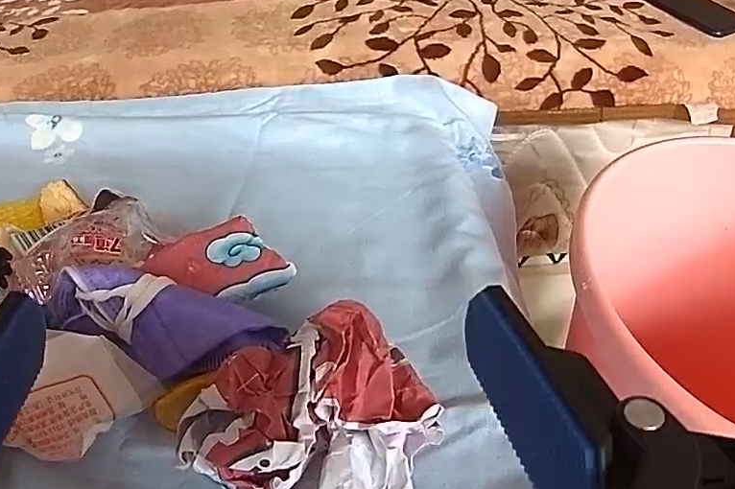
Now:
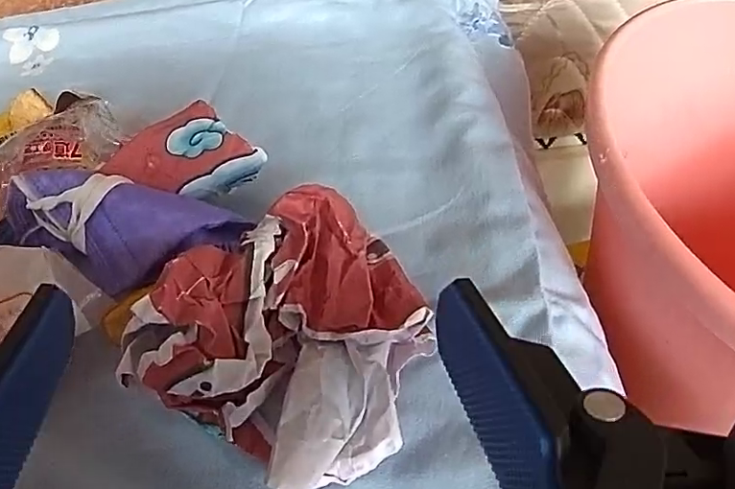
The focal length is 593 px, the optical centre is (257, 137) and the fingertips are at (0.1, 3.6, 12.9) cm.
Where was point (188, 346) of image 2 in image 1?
[250, 430]
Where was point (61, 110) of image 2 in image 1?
[102, 208]
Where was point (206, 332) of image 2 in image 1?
[264, 418]
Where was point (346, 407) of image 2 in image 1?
[370, 483]
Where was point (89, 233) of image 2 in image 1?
[137, 326]
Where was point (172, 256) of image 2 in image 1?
[224, 353]
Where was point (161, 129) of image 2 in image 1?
[202, 238]
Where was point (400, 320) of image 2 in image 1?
[417, 414]
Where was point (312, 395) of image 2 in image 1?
[344, 473]
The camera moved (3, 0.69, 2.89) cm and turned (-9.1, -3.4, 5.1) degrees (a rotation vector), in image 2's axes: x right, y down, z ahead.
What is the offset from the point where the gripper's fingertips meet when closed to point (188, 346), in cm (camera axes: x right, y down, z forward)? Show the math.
Match in image 1: (250, 430)
Lens distortion: large, but it mostly cancels out here
Corrected for the turn = (250, 430) rotated by (9.1, 3.4, -5.1) degrees = (305, 319)
Shift in x = 305 - 188 = 117 px
Pixels from centre = 305 - 257 = 48 px
Depth = (focal length · move right - pixels from centre · move ahead) / shift = (593 · 3 - 48 · 2.89) / 117 = (1779 - 138.72) / 117 = 1640.28 / 117 = 14.0 cm
Right of the camera ≈ -1.7 cm
Down from the camera ≈ 5.2 cm
Offset = (right, down, depth) - fingertips = (-1.7, 5.2, 14.0) - (0.1, 3.6, 12.9) = (-1.8, 1.6, 1.1) cm
Between the fingers? maybe
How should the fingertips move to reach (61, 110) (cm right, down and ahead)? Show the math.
Match in image 1: (102, 208)
Lens distortion: small
Corrected for the turn = (102, 208) rotated by (9.1, 3.4, -5.1) degrees = (143, 125)
Shift in x = 143 - 61 = 82 px
Pixels from centre = 143 - 257 = -114 px
Depth = (focal length · move right - pixels from centre · move ahead) / shift = (593 · 3 - (-114) · 2.89) / 82 = (1779 - (-329.46)) / 82 = 2108.46 / 82 = 25.7 cm
Right of the camera ≈ -8.8 cm
Down from the camera ≈ -1.2 cm
Offset = (right, down, depth) - fingertips = (-8.8, -1.2, 25.7) - (0.1, 3.6, 12.9) = (-8.9, -4.8, 12.8) cm
Between the fingers? no
